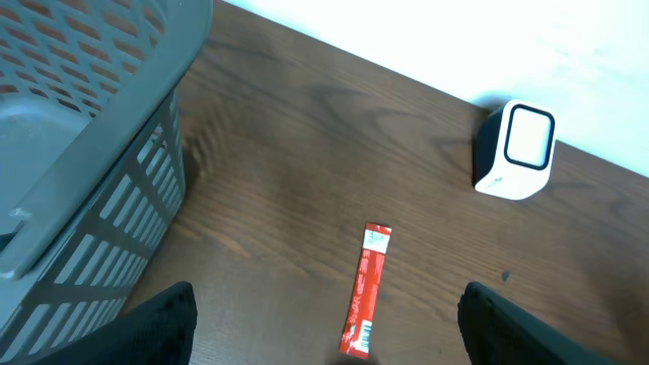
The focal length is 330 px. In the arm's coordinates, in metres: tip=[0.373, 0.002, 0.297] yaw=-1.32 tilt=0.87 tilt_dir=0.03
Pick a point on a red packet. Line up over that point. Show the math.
Red packet: pixel (355, 343)
Going straight down, the gripper lands at: (257, 310)
Error right in the picture ≈ 0.114 m
Error up in the picture ≈ -0.034 m
Picture right, in the arm's axes = (cos(yaw), sin(yaw)) = (cos(-1.32), sin(-1.32)) = (0.248, -0.969)
Picture up, in the arm's axes = (-sin(yaw), cos(yaw)) = (0.969, 0.248)
Move = error right × picture right + error up × picture up = 0.114 × (0.248, -0.969) + (-0.034) × (0.969, 0.248) = (-0.005, -0.119) m
Target = tip + move = (0.373, 0.002) + (-0.005, -0.119) = (0.368, -0.117) m
Distance to move = √((-0.005)² + (-0.119)²) = 0.119 m
Lined up to begin with (within 0.02 m)? 0.119 ≥ 0.02, so no
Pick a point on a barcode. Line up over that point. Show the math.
Barcode: pixel (366, 325)
Going straight down, the gripper lands at: (257, 310)
Error right in the picture ≈ 0.127 m
Error up in the picture ≈ -0.015 m
Picture right, in the arm's axes = (cos(yaw), sin(yaw)) = (cos(-1.32), sin(-1.32)) = (0.248, -0.969)
Picture up, in the arm's axes = (-sin(yaw), cos(yaw)) = (0.969, 0.248)
Move = error right × picture right + error up × picture up = 0.127 × (0.248, -0.969) + (-0.015) × (0.969, 0.248) = (0.017, -0.127) m
Target = tip + move = (0.373, 0.002) + (0.017, -0.127) = (0.390, -0.125) m
Distance to move = √(0.017² + (-0.127)²) = 0.128 m
Lined up to begin with (within 0.02 m)? 0.128 ≥ 0.02, so no
